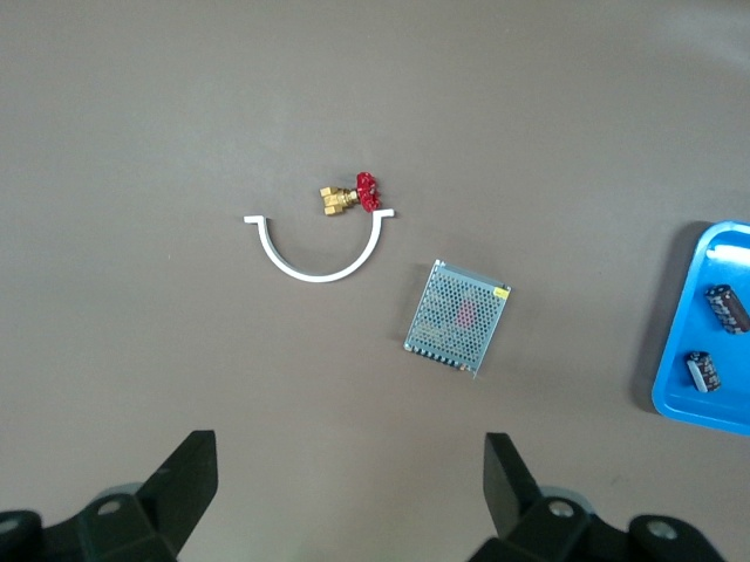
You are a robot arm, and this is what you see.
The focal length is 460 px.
side offset the white curved bracket at (383,213):
Right 1.6 cm.
the white curved bracket at (383,213) z-depth:
58.6 cm.
